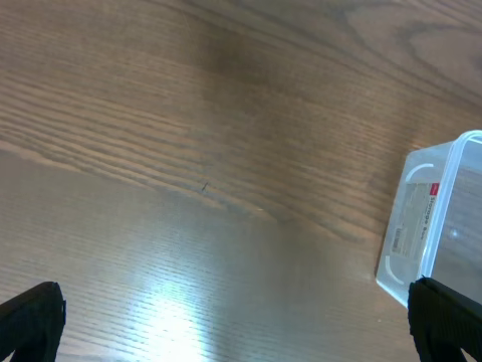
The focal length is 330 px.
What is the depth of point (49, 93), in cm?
34.3
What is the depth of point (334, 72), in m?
0.38
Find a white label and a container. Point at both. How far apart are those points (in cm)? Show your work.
White label: at (413, 225), depth ≈ 32.5 cm
Container: at (476, 232), depth ≈ 39.6 cm
Gap across the image ≈ 11.6 cm
Depth gap = 39.6 - 32.5 = 7.1 cm
Distance = √(gap across the image² + depth gap²) = √(11.6² + 7.1²) = 13.6 cm
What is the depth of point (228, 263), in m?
0.36
